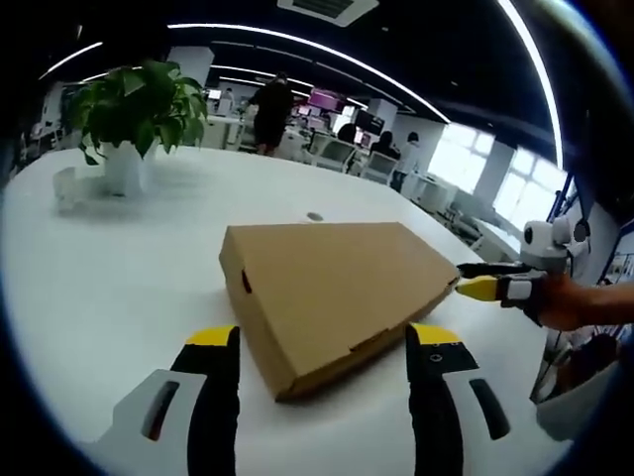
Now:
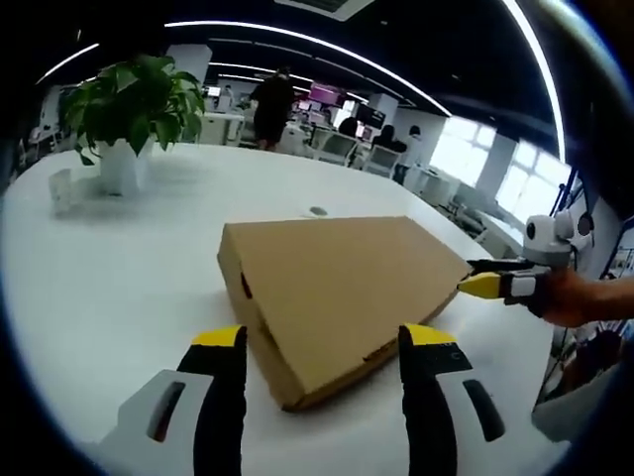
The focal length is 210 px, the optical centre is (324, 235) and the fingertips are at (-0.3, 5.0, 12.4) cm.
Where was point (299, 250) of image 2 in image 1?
[296, 251]
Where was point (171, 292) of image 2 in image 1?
[174, 289]
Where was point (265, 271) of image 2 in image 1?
[265, 269]
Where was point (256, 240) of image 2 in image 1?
[257, 242]
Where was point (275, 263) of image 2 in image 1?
[274, 262]
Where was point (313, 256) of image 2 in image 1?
[308, 257]
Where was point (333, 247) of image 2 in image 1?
[327, 249]
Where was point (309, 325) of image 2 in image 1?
[304, 316]
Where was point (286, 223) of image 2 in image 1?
[286, 227]
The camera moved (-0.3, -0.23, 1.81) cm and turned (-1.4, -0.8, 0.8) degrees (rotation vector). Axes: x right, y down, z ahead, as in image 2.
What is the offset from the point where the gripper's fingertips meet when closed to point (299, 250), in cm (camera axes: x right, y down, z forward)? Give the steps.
In image 1: (296, 251)
Lens distortion: small
With the camera's turn undone = (296, 251) rotated by (1.4, 0.8, -0.8) degrees = (299, 246)
Parallax in y = 246 - 250 = -4 px, too small to triangulate
Estimated depth ≈ 16.6 cm
Right of the camera = (x - centre x) × depth / focal length = (299 - 324) × 16.6 / 210 = -2.0 cm
Down from the camera = (y - centre y) × depth / focal length = (250 - 235) × 16.6 / 210 = 1.2 cm
From the fingertips = (right, down, depth) - fingertips = (-2.0, 1.2, 16.6) - (-0.3, 5.0, 12.4) = (-1.7, -3.8, 4.2) cm
If I closed now, would that point be between the fingertips? no
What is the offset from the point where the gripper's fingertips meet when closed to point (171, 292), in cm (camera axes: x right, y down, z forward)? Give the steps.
In image 1: (174, 289)
Lens distortion: too large to triangulate
Estimated depth ≈ 18.8 cm
Right of the camera ≈ -17.6 cm
Down from the camera ≈ 6.5 cm
From the fingertips = (right, down, depth) - fingertips = (-17.6, 6.5, 18.8) - (-0.3, 5.0, 12.4) = (-17.3, 1.5, 6.4) cm
If I closed now, would that point be between the fingertips? no
